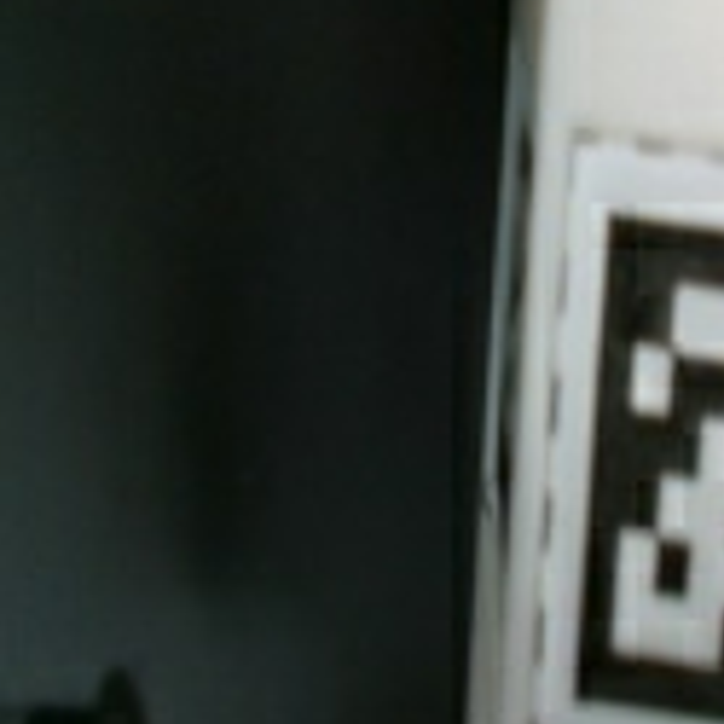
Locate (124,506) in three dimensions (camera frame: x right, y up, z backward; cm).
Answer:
(-2.4, -0.8, -9.9)

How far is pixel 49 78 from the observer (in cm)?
9.2

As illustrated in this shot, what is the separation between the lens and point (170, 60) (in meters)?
0.09

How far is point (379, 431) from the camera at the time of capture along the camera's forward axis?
95 mm

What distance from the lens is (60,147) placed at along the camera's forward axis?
93 mm

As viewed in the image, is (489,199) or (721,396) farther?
(489,199)

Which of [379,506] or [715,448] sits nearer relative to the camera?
[715,448]

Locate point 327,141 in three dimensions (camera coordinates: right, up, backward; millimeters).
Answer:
(-3, 12, -90)

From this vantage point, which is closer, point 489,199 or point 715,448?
point 715,448

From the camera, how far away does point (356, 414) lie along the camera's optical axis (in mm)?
95

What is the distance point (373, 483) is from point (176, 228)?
0.080 ft

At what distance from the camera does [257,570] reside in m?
0.10

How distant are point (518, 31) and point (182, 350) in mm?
39

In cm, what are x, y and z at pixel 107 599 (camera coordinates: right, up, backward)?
(-2.7, -1.4, -10.1)

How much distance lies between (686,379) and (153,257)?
55mm

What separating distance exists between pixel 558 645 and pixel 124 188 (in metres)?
0.05

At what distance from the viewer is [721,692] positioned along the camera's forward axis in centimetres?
6.3

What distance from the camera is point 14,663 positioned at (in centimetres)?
10.3

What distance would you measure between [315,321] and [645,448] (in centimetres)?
4.1

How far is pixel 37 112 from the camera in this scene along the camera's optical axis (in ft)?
0.30

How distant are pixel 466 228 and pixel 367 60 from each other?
0.044 feet
